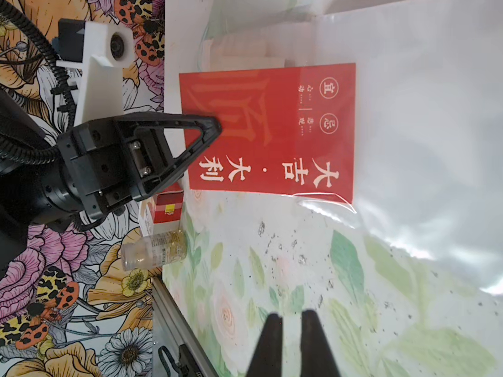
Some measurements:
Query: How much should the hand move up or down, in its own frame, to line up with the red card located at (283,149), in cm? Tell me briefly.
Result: Move the gripper 2.1 cm down.
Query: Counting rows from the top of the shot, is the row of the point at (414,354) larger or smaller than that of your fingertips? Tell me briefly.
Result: The row number is larger for the point at (414,354).
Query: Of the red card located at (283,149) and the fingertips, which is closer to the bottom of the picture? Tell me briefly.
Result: The fingertips are nearer the bottom of the picture than the red card located at (283,149).
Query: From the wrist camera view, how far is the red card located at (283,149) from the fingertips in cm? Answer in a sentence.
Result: The straight-line distance between the gripper tips and the red card located at (283,149) is 15.6 cm.
